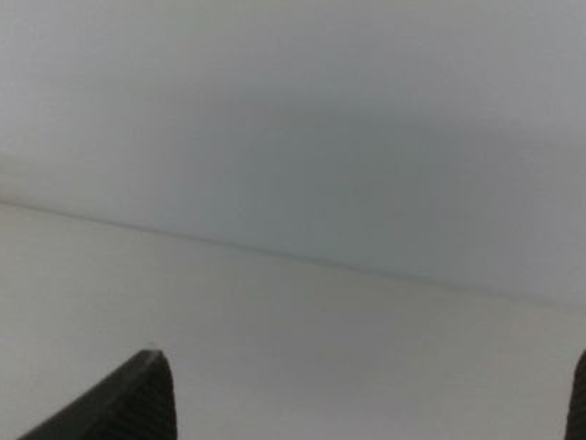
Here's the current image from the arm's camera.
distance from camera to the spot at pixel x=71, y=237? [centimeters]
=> 71.1 centimeters
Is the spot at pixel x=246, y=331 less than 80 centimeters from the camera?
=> yes
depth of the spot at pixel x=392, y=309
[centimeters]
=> 60.1 centimeters
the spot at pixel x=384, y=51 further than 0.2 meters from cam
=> yes
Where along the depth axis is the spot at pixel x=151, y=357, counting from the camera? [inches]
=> 4.5 inches
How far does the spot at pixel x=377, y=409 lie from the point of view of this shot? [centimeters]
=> 49.9 centimeters
